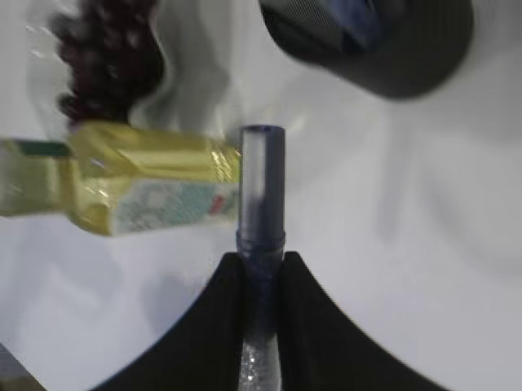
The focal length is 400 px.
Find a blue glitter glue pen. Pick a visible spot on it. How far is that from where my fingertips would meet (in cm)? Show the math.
Where the fingertips would meet: pixel (258, 264), depth ~ 12.1 cm
Blue glitter glue pen: pixel (261, 191), depth ~ 10.1 cm
Ahead = object depth - fingertip depth = 10.1 - 12.1 = -2.0 cm
Right of the fingertips ~ 0.1 cm
Down from the fingertips ~ -2.3 cm
Straight-line distance = sqrt(ahead**2 + right**2 + down**2) = sqrt((-2.0)**2 + 0.1**2 + (-2.3)**2) = 3.0 cm
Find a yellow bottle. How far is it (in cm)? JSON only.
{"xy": [122, 191], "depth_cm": 23.5}
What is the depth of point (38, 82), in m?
0.436
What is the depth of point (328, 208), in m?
0.296
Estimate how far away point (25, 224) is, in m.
0.576
